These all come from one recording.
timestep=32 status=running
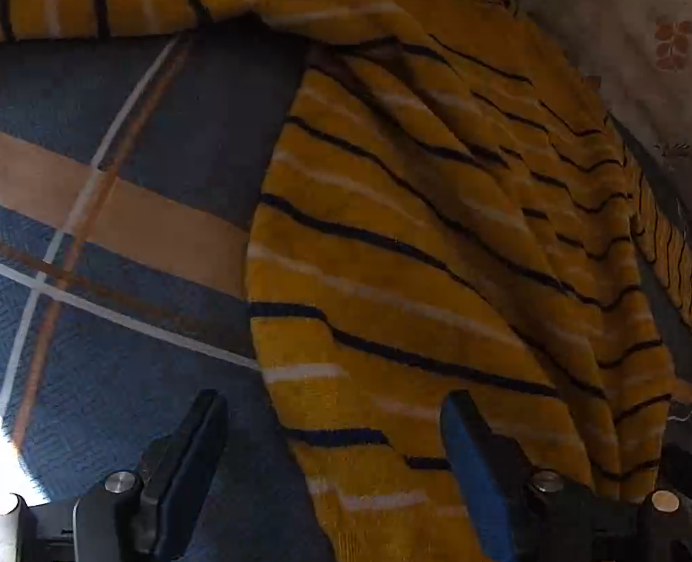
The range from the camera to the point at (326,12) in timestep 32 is 6.8 inches.
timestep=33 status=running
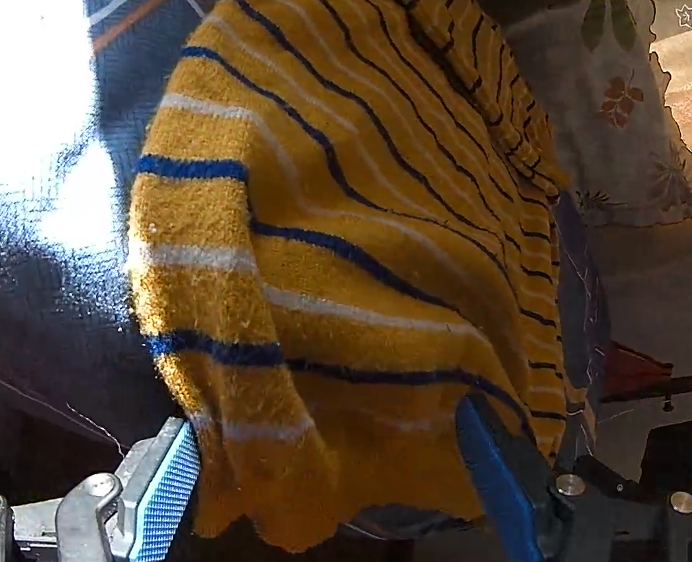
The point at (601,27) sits 15.5 inches from the camera.
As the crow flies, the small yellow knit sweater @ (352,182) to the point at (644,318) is 42.0 inches.
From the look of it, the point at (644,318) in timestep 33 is 35.0 inches from the camera.
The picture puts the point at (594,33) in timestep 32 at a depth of 14.5 inches.
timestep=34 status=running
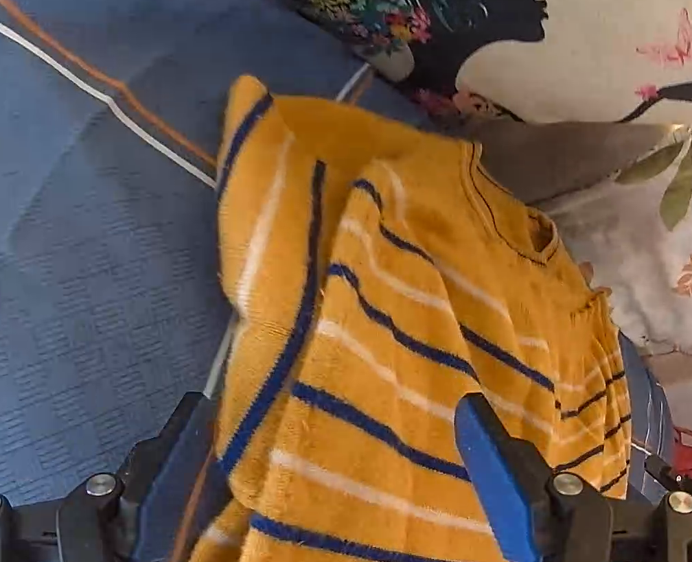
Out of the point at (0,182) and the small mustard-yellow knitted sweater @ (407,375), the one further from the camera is the small mustard-yellow knitted sweater @ (407,375).
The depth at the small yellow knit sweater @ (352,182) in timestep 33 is 6.3 inches.
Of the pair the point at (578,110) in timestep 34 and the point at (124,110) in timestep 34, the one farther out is the point at (578,110) in timestep 34.
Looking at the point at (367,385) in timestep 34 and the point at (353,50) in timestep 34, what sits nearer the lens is the point at (367,385) in timestep 34.
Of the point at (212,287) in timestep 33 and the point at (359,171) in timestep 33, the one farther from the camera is the point at (359,171) in timestep 33.
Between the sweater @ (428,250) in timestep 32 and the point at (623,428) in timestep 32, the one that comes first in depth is the sweater @ (428,250) in timestep 32.
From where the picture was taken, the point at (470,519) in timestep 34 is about 6.4 inches away.
